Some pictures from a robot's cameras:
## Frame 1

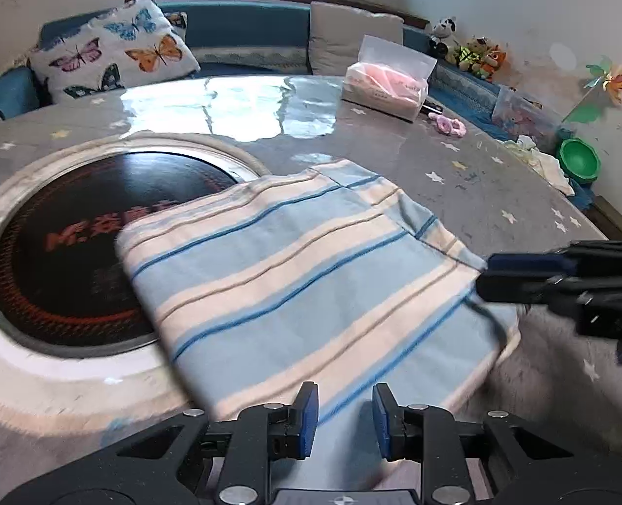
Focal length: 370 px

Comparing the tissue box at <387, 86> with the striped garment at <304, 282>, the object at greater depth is the tissue box.
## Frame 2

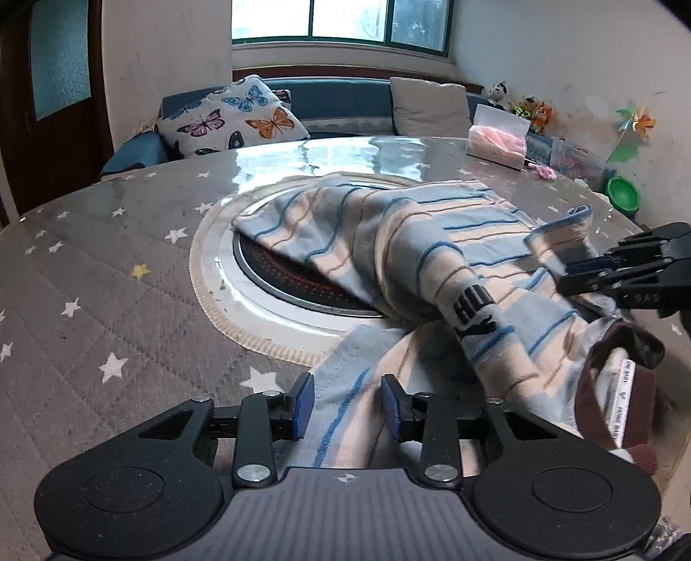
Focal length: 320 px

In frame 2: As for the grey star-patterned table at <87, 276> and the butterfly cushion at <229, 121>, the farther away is the butterfly cushion.
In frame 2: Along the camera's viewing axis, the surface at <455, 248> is 188 millimetres out.
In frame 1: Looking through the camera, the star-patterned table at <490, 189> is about 419 millimetres away.
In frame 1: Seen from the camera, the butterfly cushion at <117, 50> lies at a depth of 1140 millimetres.
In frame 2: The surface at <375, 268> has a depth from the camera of 233 millimetres.
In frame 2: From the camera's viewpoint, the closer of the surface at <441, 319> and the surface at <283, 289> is the surface at <441, 319>.
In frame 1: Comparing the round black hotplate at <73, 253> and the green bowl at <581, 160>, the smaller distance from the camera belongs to the round black hotplate.
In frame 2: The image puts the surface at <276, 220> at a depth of 311 millimetres.
